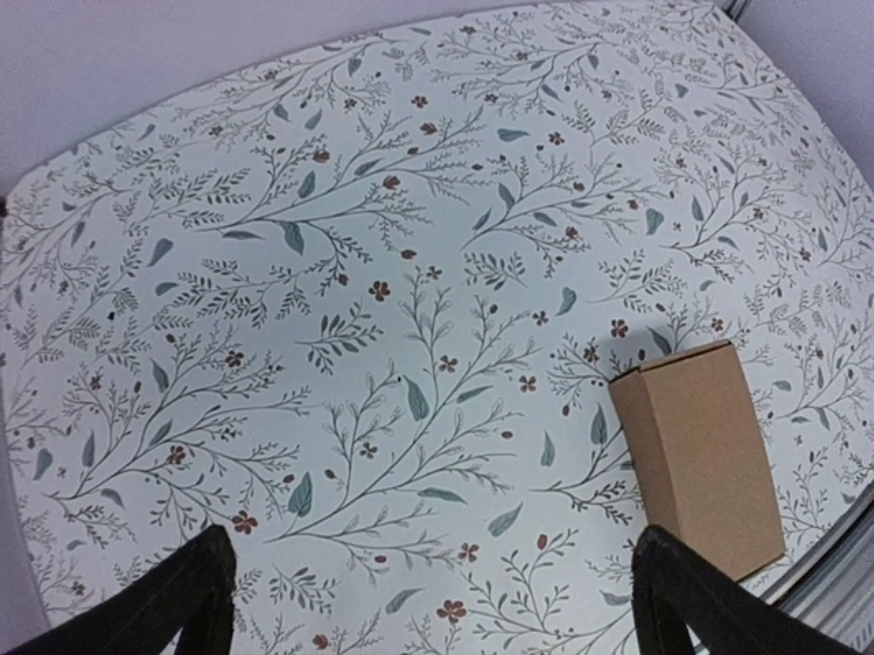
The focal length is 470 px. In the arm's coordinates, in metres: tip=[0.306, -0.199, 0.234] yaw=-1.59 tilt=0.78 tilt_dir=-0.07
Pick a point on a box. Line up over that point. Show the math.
Box: at (684, 405)
Where the gripper would land: (417, 506)
Gap right in the picture ≈ 0.184 m
Gap up in the picture ≈ 0.062 m
Picture right, in the arm's axes = (cos(yaw), sin(yaw)) = (cos(-1.59), sin(-1.59)) = (-0.019, -1.000)
Picture up, in the arm's axes = (-sin(yaw), cos(yaw)) = (1.000, -0.019)
Move = gap right × picture right + gap up × picture up = 0.184 × (-0.019, -1.000) + 0.062 × (1.000, -0.019) = (0.059, -0.185) m
New position = tip + move = (0.306, -0.199) + (0.059, -0.185) = (0.365, -0.384) m
Length of the move = √(0.059² + (-0.185)²) = 0.194 m
Lined up to begin with (within 0.02 m)? 0.194 ≥ 0.02, so no
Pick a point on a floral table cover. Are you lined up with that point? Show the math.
Floral table cover: at (325, 303)
Where the gripper would land: (417, 506)
Gap right in the picture ≈ -0.075 m
Gap up in the picture ≈ 0.154 m
Picture right, in the arm's axes = (cos(yaw), sin(yaw)) = (cos(-1.59), sin(-1.59)) = (-0.019, -1.000)
Picture up, in the arm's axes = (-sin(yaw), cos(yaw)) = (1.000, -0.019)
Move = gap right × picture right + gap up × picture up = -0.075 × (-0.019, -1.000) + 0.154 × (1.000, -0.019) = (0.155, 0.072) m
New position = tip + move = (0.306, -0.199) + (0.155, 0.072) = (0.461, -0.127) m
Length of the move = √(0.155² + 0.072²) = 0.171 m
Lined up (within 0.02 m)? 0.171 ≥ 0.02, so no
